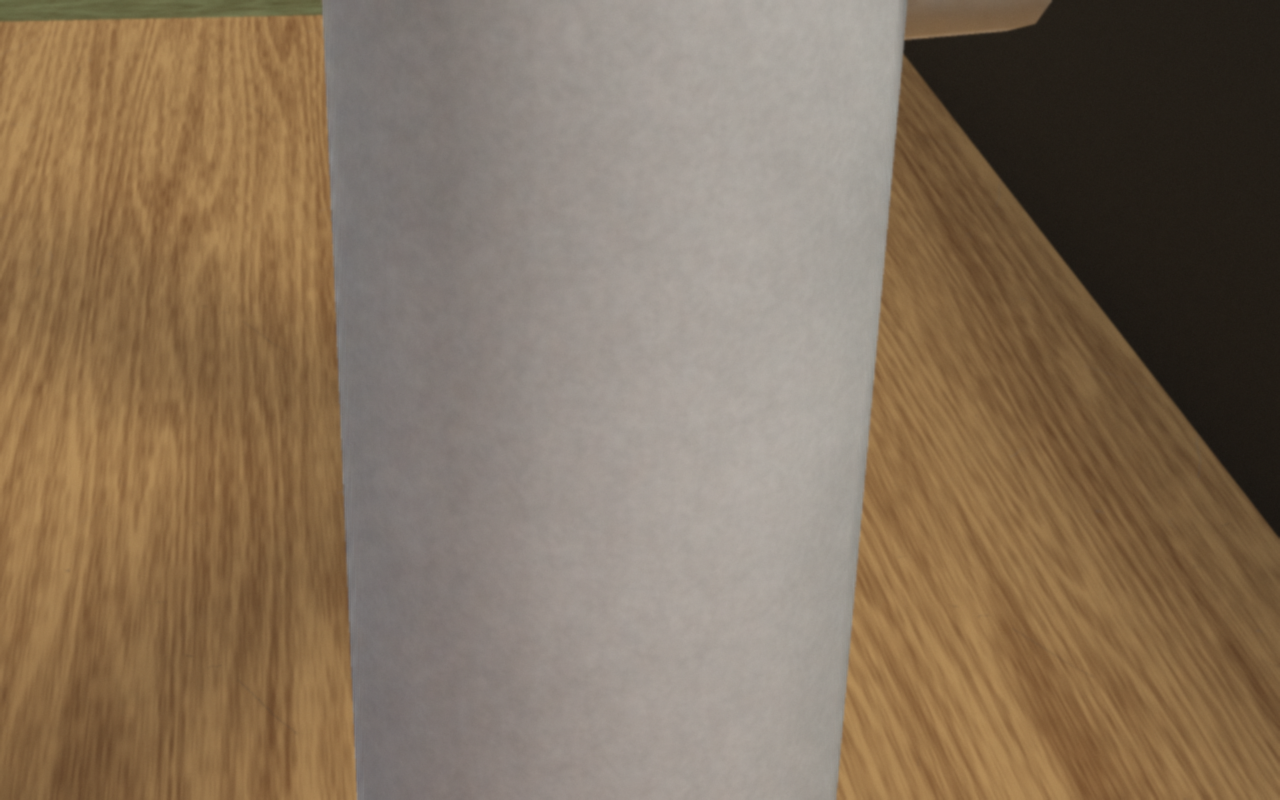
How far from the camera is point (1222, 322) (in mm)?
784

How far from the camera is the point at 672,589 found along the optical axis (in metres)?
0.183

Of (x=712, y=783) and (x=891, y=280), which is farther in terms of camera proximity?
(x=891, y=280)

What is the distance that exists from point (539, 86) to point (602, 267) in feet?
0.052

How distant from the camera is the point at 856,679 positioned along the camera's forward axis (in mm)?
666

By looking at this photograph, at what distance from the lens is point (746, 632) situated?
0.189 meters

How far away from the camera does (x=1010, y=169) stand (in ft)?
3.315

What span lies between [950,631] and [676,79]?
54.7 cm

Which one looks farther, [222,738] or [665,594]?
[222,738]

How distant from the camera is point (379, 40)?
168mm

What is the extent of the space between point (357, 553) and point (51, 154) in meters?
0.868

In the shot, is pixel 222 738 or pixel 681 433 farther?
pixel 222 738

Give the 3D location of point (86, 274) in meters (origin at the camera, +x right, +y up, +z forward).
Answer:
(-0.234, 0.053, 0.903)

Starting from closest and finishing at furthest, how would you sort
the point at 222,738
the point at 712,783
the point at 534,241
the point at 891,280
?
1. the point at 534,241
2. the point at 712,783
3. the point at 222,738
4. the point at 891,280

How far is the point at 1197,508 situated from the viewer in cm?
76.3

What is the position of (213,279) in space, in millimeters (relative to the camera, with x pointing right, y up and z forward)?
(-180, 51, 902)

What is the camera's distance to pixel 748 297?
0.173 m

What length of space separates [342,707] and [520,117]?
50.2cm

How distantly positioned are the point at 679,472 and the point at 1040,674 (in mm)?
515

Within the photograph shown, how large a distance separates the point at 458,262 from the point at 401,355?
0.040 ft

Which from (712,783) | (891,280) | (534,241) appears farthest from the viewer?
(891,280)

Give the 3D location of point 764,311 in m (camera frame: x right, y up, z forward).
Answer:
(0.010, 0.007, 0.174)

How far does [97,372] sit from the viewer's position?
2.712 ft
